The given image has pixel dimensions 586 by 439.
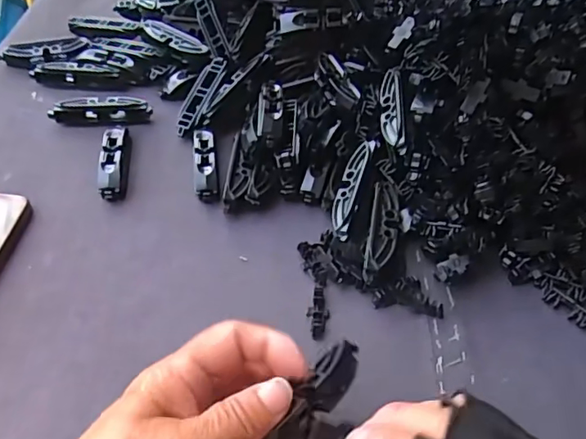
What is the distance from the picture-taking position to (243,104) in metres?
0.46

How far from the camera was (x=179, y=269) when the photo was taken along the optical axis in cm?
36.6

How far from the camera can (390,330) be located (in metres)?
0.34

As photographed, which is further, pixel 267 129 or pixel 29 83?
pixel 29 83

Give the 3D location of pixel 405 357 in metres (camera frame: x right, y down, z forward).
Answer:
(0.069, 0.085, 0.330)

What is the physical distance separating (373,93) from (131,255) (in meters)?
0.21

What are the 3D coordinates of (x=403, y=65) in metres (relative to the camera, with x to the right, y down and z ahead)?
(0.080, -0.111, 0.387)

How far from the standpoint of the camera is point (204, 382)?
0.769ft

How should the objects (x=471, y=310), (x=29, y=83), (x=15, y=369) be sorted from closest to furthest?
(x=15, y=369), (x=471, y=310), (x=29, y=83)

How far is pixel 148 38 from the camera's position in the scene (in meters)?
0.50

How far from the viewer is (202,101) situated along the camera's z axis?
454mm

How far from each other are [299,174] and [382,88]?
0.09 metres

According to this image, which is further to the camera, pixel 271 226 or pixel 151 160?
pixel 151 160

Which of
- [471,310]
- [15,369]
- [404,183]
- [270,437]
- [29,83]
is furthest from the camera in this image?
[29,83]

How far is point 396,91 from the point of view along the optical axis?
0.40 metres

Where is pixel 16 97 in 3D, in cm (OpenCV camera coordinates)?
(-24.2, -10.7, 47.1)

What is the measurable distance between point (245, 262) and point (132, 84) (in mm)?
225

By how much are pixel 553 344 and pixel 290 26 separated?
0.31 metres

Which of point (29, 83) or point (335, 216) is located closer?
point (335, 216)

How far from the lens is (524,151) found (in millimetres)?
354

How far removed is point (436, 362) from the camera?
32.4cm

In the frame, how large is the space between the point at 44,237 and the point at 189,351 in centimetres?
19.7

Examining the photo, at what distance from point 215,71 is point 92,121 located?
113 millimetres
